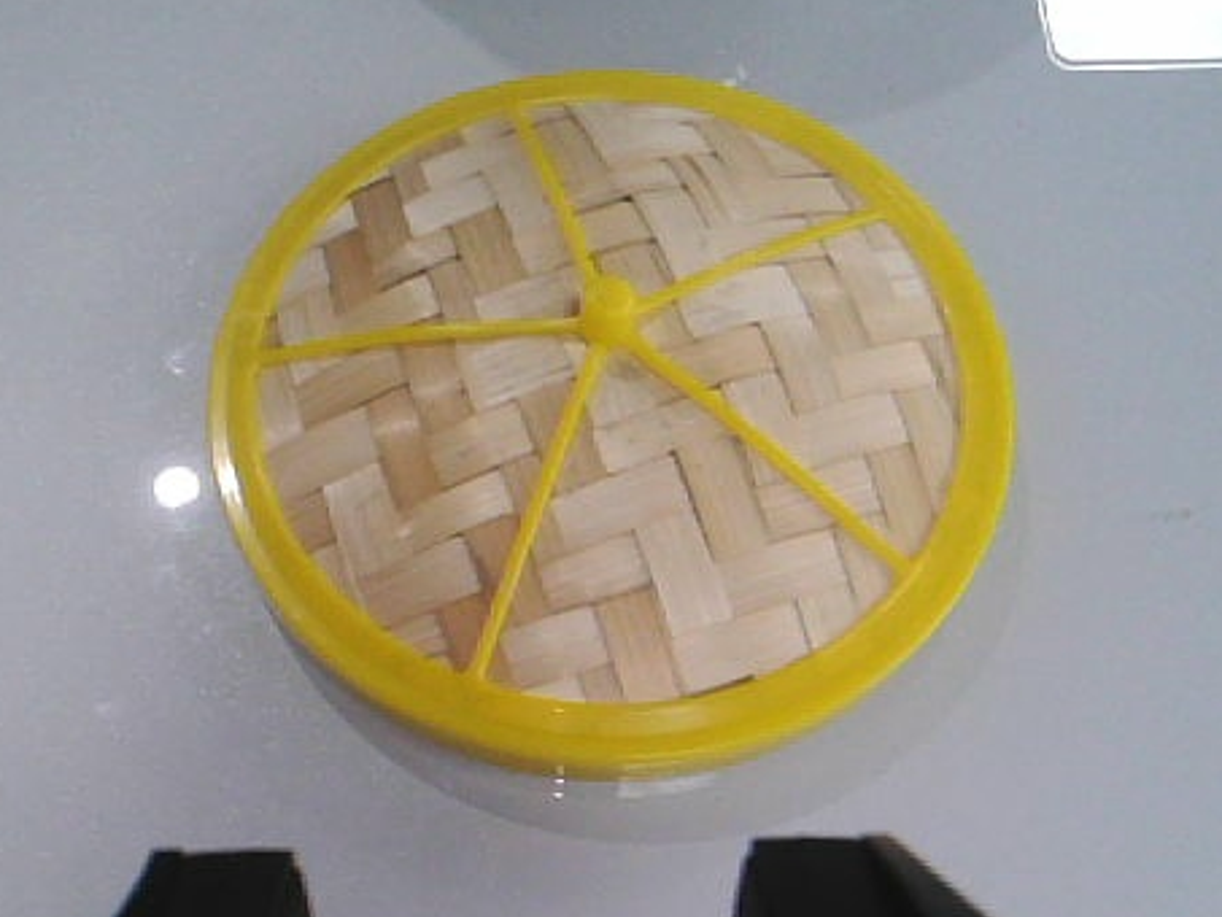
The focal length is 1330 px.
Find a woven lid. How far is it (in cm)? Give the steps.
Position in the image: (611, 384)
Endpoints: (272, 590), (954, 248)
Span in pixels = sqrt((954 - 272)**2 + (590 - 248)**2) = 763 px
Actual span ~ 21.6 cm
Distance = focal length * actual span / span in pixels = 1330 * 21.6 / 763 = 37.7 cm
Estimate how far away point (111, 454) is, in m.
0.383
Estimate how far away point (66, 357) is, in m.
0.398
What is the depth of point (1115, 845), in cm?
32.8
